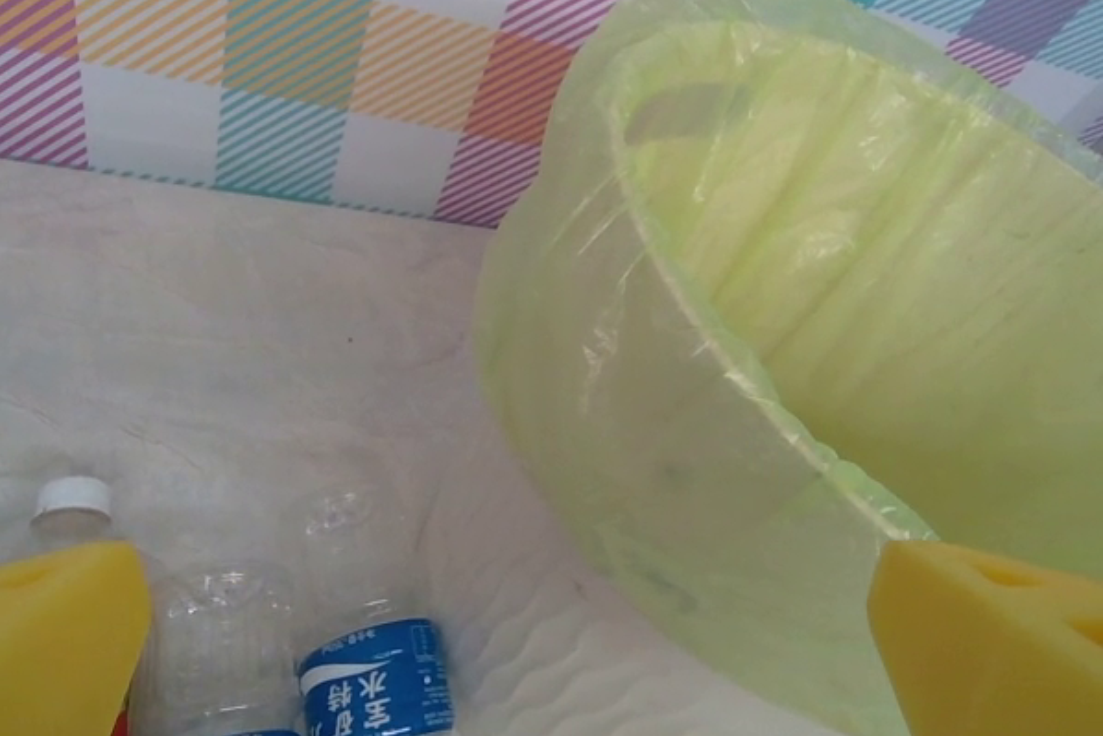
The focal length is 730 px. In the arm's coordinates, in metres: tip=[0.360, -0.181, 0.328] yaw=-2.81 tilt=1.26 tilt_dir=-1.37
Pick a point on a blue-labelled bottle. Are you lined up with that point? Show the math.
Blue-labelled bottle: at (375, 683)
Spot straight below the gripper: below the picture
Offset right in the picture ~ 0.032 m
Offset up in the picture ~ 0.061 m
Picture right, in the arm's axes = (cos(yaw), sin(yaw)) = (cos(-2.81), sin(-2.81)) = (-0.946, -0.326)
Picture up, in the arm's axes = (-sin(yaw), cos(yaw)) = (0.326, -0.946)
Move = offset right * picture right + offset up * picture up = 0.032 * (-0.946, -0.326) + 0.061 * (0.326, -0.946) = (-0.010, -0.068) m
Target = tip + move = (0.360, -0.181) + (-0.010, -0.068) = (0.350, -0.249) m
Distance to move = sqrt((-0.010)**2 + (-0.068)**2) = 0.069 m
Lined up (within 0.02 m)? 0.069 >= 0.02, so no
